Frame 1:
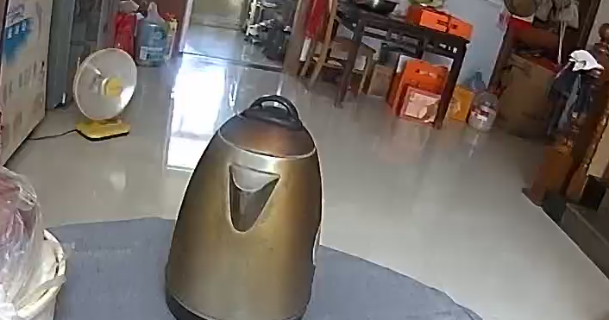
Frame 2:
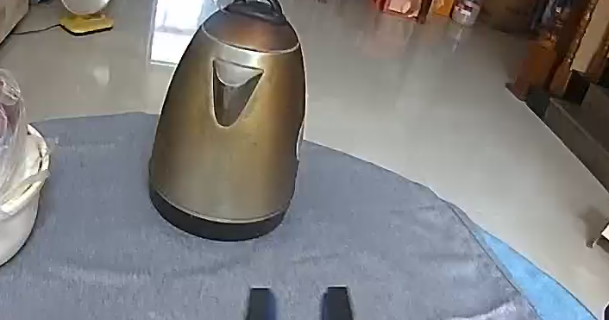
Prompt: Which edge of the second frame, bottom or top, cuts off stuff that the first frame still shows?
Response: top

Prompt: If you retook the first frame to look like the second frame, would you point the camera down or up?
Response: down

